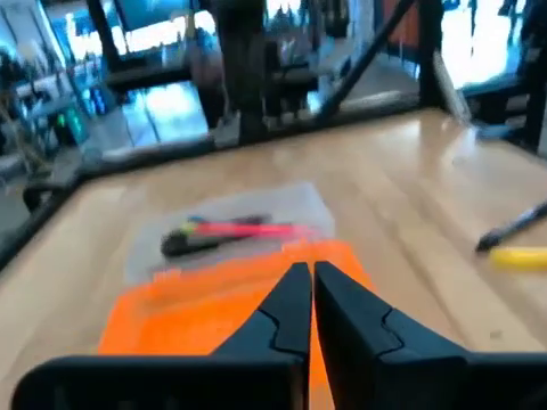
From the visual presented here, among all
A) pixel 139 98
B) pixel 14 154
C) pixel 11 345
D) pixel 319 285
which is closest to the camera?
pixel 319 285

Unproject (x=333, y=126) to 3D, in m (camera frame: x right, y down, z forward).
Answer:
(0.121, -0.157, 0.745)

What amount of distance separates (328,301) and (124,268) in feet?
1.307

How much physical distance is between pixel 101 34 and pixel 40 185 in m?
0.690

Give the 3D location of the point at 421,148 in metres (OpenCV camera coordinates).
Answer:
(0.229, -0.087, 0.570)

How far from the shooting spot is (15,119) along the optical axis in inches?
145.83

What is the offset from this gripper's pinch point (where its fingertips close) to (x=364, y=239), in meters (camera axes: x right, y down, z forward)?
(0.086, 0.017, 0.283)

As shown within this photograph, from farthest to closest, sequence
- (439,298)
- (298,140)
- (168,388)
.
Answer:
(298,140) → (439,298) → (168,388)

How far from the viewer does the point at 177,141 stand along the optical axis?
81.9 cm

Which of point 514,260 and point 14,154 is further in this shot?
point 14,154

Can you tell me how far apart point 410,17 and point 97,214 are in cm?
68.2

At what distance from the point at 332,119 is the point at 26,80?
4275 millimetres

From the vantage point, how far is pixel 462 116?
0.638 m

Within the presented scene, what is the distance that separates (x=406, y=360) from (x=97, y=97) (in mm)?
4953

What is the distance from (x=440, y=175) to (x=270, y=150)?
1.037 ft

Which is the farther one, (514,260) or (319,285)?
(514,260)

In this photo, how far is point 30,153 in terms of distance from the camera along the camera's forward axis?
3.743 metres

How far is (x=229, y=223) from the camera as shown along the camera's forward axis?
0.450m

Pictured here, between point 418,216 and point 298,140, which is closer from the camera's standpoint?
point 418,216

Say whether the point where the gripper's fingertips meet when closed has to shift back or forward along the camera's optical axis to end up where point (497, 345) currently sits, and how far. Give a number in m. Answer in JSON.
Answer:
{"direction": "forward", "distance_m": 0.141}

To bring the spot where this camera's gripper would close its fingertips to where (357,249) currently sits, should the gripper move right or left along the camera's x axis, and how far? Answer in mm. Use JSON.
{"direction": "right", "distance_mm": 76}

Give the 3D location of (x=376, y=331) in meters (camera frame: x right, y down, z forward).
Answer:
(0.018, 0.022, 0.065)

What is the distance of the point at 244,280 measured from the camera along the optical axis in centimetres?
35.1

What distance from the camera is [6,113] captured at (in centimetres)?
360.1

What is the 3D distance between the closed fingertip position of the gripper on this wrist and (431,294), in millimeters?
235

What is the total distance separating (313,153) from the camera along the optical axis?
2.104 feet

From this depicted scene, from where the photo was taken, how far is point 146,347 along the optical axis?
0.310 m
